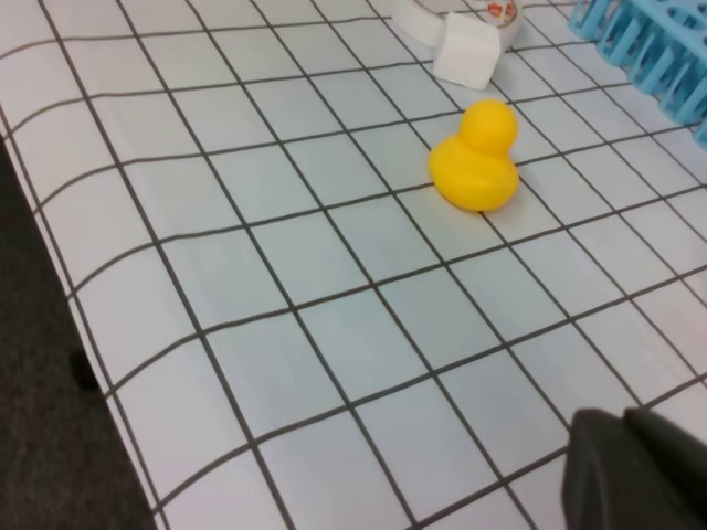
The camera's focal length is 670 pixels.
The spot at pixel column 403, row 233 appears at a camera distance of 320 mm.
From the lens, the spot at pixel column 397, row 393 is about 262 mm away.
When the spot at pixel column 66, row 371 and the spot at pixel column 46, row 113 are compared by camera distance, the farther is the spot at pixel column 66, row 371.
